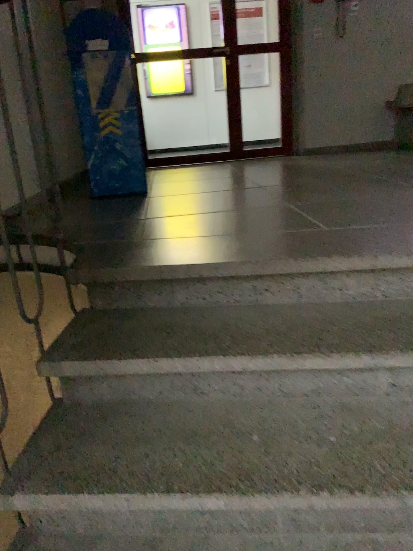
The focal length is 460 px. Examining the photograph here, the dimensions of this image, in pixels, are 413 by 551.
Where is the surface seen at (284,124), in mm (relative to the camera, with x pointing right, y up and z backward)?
(803, 1480, -4684)

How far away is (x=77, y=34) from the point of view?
8.82ft

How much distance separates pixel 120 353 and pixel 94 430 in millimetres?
217

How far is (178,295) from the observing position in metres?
1.58

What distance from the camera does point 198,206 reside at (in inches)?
95.3

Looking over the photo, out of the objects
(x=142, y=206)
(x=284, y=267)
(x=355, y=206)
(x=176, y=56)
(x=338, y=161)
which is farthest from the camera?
(x=176, y=56)

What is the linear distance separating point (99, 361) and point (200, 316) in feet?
1.17

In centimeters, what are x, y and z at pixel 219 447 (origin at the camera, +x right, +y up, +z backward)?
(3, -44, -112)

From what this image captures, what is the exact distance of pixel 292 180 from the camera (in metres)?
3.02

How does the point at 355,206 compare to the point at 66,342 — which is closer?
the point at 66,342

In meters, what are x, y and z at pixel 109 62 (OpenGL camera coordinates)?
(-0.57, 1.24, -2.73)

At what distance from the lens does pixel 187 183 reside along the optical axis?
11.1 ft

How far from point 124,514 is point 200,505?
188 mm

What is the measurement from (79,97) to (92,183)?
520 millimetres

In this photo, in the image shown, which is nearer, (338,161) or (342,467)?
(342,467)

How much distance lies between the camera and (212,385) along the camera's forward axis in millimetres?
1305

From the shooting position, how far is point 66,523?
1.10 metres

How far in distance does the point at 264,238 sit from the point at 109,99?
1650mm

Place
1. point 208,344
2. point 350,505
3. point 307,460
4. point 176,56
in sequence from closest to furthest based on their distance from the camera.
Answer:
1. point 350,505
2. point 307,460
3. point 208,344
4. point 176,56

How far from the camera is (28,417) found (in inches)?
50.6

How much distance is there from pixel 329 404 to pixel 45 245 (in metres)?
1.41

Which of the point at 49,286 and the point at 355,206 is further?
the point at 49,286

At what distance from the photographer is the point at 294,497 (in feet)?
3.24
